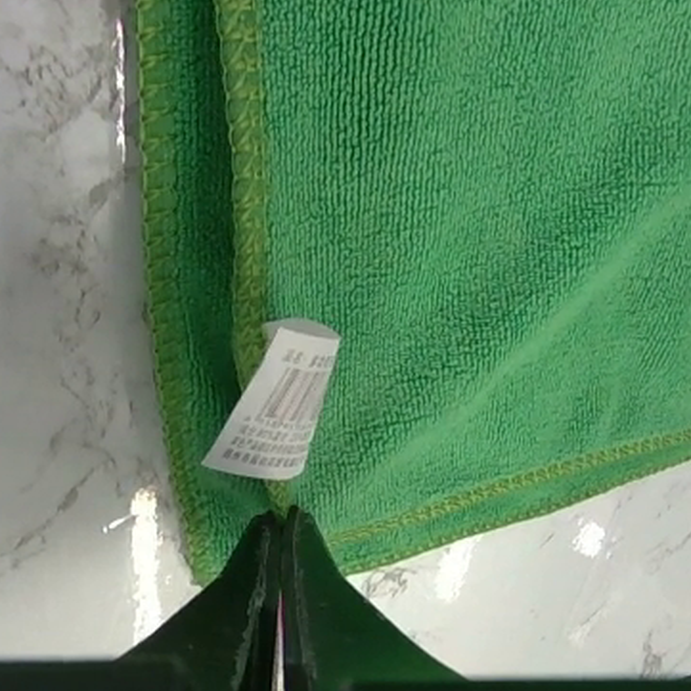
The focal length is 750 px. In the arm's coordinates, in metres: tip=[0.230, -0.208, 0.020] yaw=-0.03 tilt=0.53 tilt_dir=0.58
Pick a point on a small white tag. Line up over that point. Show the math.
Small white tag: at (267, 435)
Going straight down, the gripper lands at: (258, 503)
Error right in the image: about -0.002 m
Error up in the image: about 0.025 m
Image right, in the arm's axes = (cos(yaw), sin(yaw)) = (cos(-0.03), sin(-0.03)) = (1.000, -0.030)
Image up, in the arm's axes = (-sin(yaw), cos(yaw)) = (0.030, 1.000)
Move = error right * image right + error up * image up = -0.002 * (1.000, -0.030) + 0.025 * (0.030, 1.000) = (-0.001, 0.025) m
New position = tip + move = (0.230, -0.208) + (-0.001, 0.025) = (0.229, -0.183) m
Length of the move = sqrt((-0.001)^2 + 0.025^2) = 0.025 m
Lined up before the move (within 0.02 m)? 0.025 >= 0.02, so no
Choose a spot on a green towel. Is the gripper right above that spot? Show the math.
Green towel: at (580, 207)
Going straight down, the gripper lands at: (258, 503)
Error right in the image: about 0.067 m
Error up in the image: about 0.055 m
Image right, in the arm's axes = (cos(yaw), sin(yaw)) = (cos(-0.03), sin(-0.03)) = (1.000, -0.030)
Image up, in the arm's axes = (-sin(yaw), cos(yaw)) = (0.030, 1.000)
Move = error right * image right + error up * image up = 0.067 * (1.000, -0.030) + 0.055 * (0.030, 1.000) = (0.069, 0.053) m
New position = tip + move = (0.230, -0.208) + (0.069, 0.053) = (0.299, -0.155) m
Length of the move = sqrt(0.069^2 + 0.053^2) = 0.087 m
Lined up (within 0.02 m)? 0.087 >= 0.02, so no
